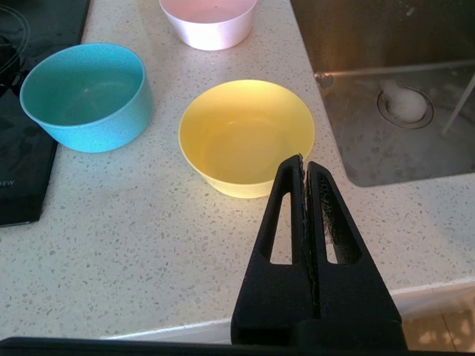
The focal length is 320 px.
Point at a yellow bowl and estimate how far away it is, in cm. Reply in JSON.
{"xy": [246, 136], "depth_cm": 33.4}
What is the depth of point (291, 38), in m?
0.417
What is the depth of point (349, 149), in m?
0.576
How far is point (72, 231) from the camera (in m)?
0.285
